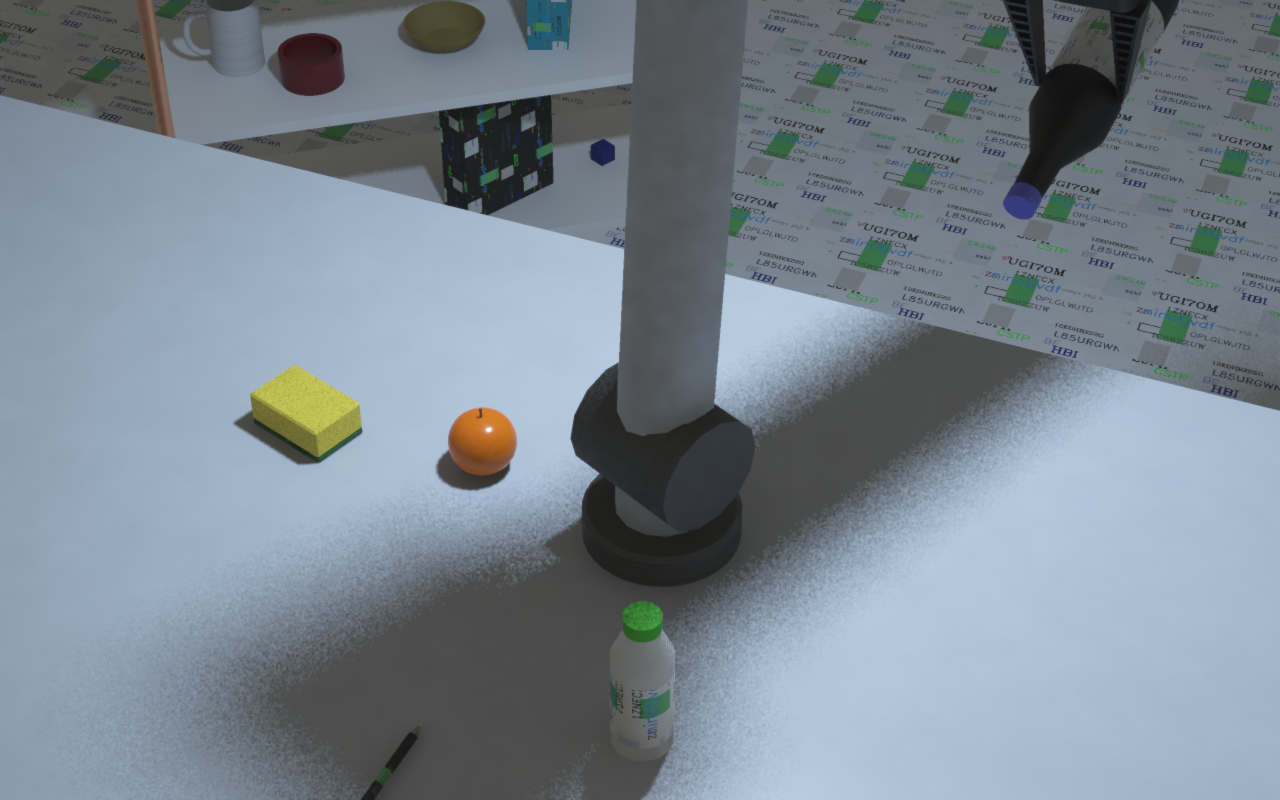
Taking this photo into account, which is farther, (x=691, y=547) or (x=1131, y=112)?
(x=1131, y=112)

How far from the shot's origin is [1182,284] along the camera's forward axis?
124.67 inches

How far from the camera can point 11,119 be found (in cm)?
236.4

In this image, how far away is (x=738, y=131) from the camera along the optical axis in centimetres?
347.5

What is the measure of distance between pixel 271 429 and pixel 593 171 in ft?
4.824

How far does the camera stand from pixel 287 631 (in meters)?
1.778

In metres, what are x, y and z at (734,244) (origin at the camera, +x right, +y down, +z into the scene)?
(0.142, -0.234, 3.241)

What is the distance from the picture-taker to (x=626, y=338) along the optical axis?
5.611 ft

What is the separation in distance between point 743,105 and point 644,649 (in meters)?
2.047

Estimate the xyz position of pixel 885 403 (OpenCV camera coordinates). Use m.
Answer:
(0.228, 0.003, 2.000)

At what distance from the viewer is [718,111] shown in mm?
1566

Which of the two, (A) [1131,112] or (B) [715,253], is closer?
(B) [715,253]

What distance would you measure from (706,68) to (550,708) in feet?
1.728

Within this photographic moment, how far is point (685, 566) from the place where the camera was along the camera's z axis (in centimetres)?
180.1

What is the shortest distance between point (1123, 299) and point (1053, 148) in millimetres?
1243

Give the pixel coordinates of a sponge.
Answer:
(306,413)

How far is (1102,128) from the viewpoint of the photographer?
1960 mm

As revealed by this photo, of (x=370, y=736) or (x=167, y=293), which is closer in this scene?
(x=370, y=736)
